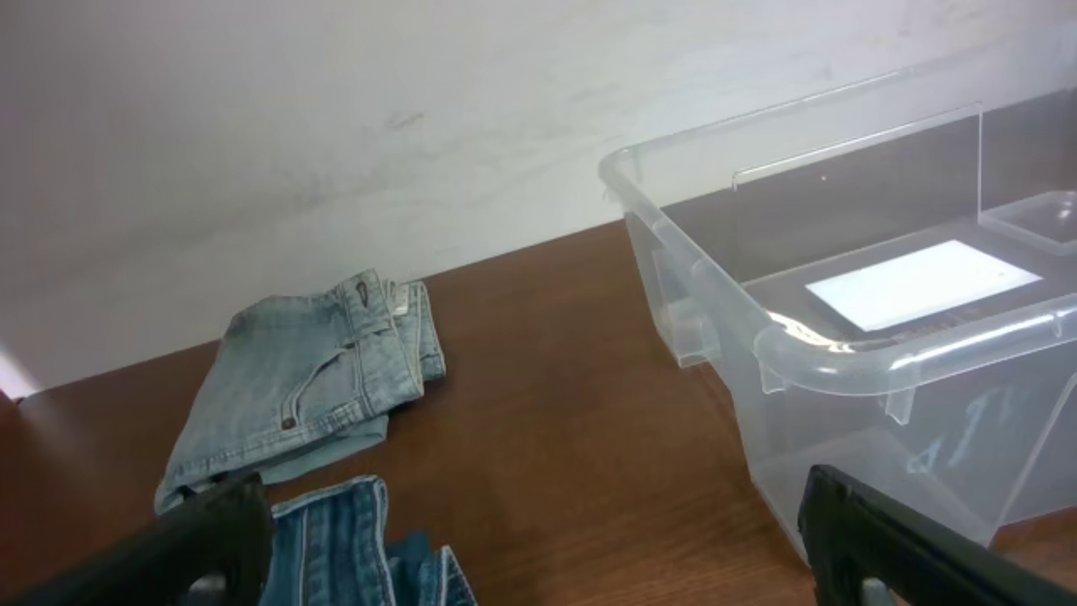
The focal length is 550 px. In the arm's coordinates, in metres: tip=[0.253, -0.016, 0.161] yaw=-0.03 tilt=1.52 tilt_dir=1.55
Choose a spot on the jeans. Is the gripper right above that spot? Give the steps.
Jeans: pixel (330, 356)
Where the gripper would land: below the image
Error right in the image ≈ -0.223 m
Error up in the image ≈ 0.322 m
Image right, in the arm's axes = (cos(yaw), sin(yaw)) = (cos(-0.03), sin(-0.03)) = (1.000, -0.030)
Image up, in the arm's axes = (-sin(yaw), cos(yaw)) = (0.030, 1.000)
Move = error right * image right + error up * image up = -0.223 * (1.000, -0.030) + 0.322 * (0.030, 1.000) = (-0.213, 0.329) m
Target = tip + move = (0.253, -0.016) + (-0.213, 0.329) = (0.040, 0.313) m
Distance to move = sqrt((-0.213)^2 + 0.329^2) = 0.392 m
Lined up (within 0.02 m)? 0.392 >= 0.02, so no
